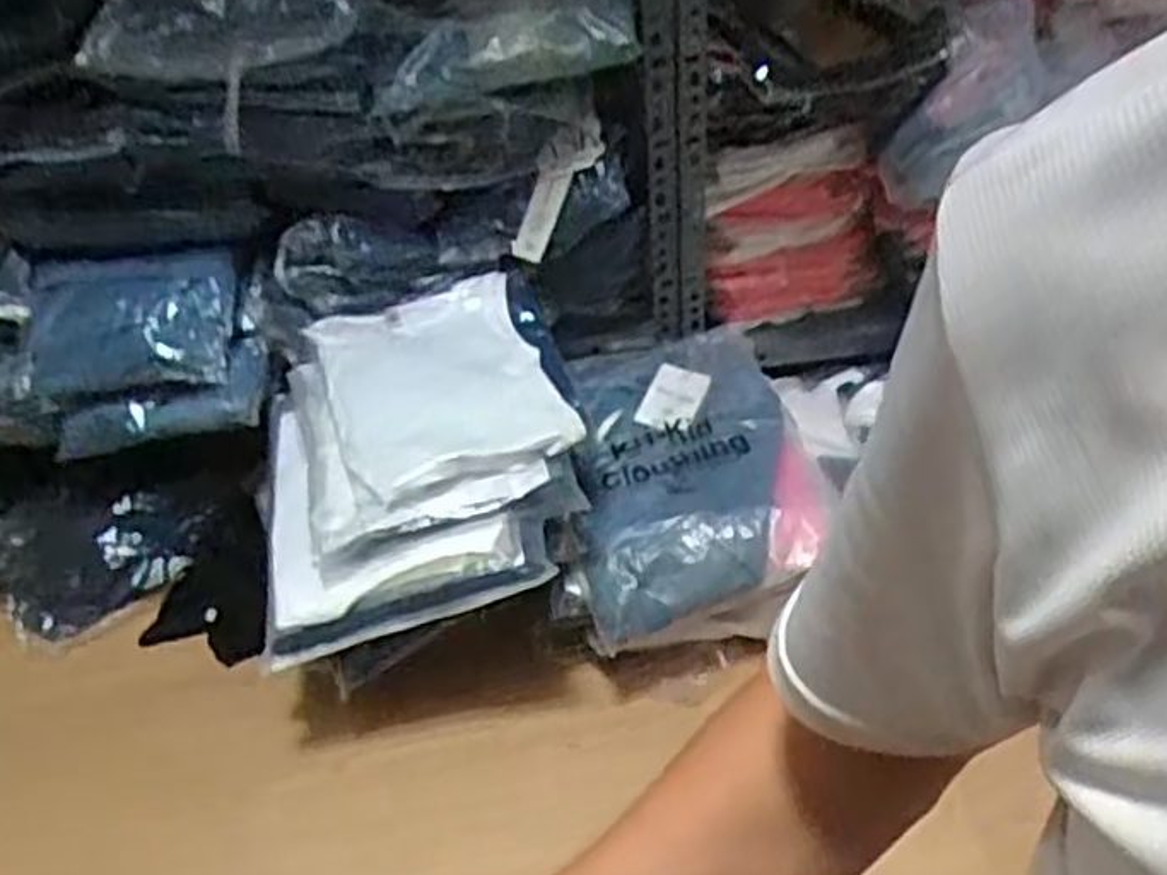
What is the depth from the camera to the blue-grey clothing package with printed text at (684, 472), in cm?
108.5
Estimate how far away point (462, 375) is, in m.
1.008
